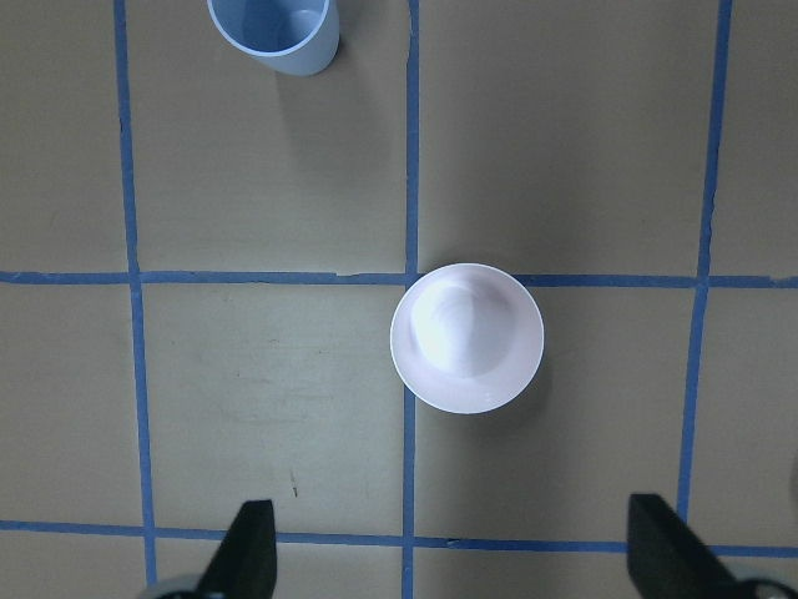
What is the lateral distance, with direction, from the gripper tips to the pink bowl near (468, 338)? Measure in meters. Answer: 0.041 meters right
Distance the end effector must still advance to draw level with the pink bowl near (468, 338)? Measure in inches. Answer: about 13.0 inches
